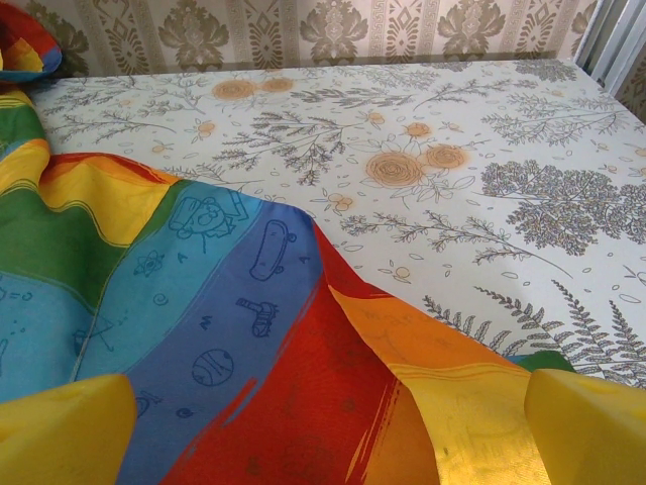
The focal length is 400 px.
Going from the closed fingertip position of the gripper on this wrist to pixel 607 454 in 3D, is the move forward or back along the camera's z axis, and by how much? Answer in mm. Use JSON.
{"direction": "back", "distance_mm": 25}

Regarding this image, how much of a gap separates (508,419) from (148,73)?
45.3 centimetres

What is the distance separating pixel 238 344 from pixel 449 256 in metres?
0.126

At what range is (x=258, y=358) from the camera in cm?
18.1

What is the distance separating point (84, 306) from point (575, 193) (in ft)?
0.979

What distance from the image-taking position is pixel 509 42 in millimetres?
418

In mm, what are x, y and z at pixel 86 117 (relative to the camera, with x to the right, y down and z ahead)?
(-206, -107, 335)

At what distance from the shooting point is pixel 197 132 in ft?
1.040

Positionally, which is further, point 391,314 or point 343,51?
point 343,51

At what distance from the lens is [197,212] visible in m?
0.241

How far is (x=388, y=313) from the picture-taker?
16.4 cm

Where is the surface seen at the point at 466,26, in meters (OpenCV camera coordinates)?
(0.146, -0.223, 0.404)

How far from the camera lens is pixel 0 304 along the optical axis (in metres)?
0.164

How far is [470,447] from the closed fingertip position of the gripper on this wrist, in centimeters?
4.1

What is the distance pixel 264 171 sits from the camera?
282 millimetres

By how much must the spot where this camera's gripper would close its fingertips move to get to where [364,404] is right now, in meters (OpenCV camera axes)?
(0.015, 0.032, 0.070)

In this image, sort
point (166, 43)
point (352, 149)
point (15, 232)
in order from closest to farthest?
point (15, 232), point (352, 149), point (166, 43)

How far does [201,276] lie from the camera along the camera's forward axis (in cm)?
21.2

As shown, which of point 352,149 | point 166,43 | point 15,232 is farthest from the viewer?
point 166,43

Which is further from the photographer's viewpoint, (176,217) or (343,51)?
(343,51)

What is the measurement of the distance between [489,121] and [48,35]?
1.385 feet

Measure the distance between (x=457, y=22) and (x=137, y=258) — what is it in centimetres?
38.1

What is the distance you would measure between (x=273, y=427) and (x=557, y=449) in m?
0.106

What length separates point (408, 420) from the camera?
0.511 feet

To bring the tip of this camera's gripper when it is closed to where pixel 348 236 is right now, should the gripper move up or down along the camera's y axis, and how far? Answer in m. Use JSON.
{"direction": "up", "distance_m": 0.039}

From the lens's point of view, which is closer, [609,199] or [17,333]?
[17,333]

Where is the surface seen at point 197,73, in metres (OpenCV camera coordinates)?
(-0.128, -0.168, 0.389)
